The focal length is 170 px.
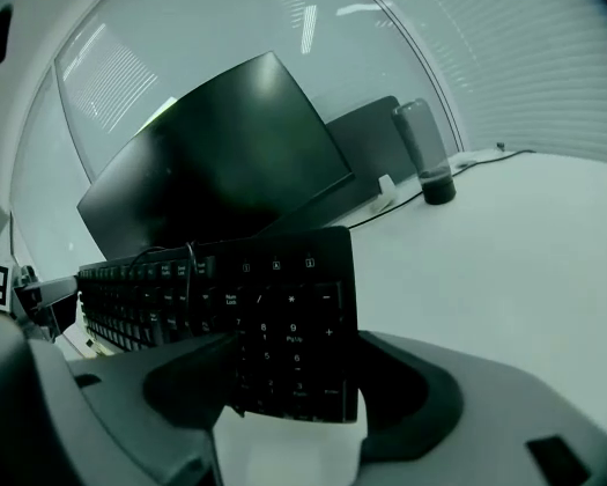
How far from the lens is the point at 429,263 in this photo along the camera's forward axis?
0.21m

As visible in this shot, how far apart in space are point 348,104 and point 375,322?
21.71 inches

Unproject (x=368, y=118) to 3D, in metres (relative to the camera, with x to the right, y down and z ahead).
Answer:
(0.177, -0.331, 0.399)

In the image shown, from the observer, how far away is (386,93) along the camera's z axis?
415mm

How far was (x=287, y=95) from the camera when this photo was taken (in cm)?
31.0

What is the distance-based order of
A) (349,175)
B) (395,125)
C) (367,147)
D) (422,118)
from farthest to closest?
1. (367,147)
2. (349,175)
3. (395,125)
4. (422,118)

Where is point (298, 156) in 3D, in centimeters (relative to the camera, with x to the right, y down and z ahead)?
(-0.8, -18.2, 34.6)

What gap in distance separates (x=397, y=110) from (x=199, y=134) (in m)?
0.39

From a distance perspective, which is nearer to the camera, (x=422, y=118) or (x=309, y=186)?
(x=422, y=118)

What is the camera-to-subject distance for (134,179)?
10.79 inches

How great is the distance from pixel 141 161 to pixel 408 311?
0.54 meters

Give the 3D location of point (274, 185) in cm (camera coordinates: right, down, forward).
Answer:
(-5.9, -11.9, 34.8)

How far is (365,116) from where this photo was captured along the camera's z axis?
1.300ft

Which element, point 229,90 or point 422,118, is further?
point 229,90

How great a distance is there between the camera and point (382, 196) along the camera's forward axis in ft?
1.50

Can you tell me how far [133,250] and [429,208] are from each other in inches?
25.53

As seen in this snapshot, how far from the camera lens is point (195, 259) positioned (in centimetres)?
9.2

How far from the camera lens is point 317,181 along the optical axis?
36.4 centimetres

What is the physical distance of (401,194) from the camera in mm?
418

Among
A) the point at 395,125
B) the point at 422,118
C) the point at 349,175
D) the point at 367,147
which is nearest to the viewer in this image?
the point at 422,118

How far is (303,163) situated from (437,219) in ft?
0.92

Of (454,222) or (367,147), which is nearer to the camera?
(454,222)

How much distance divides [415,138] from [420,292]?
265mm
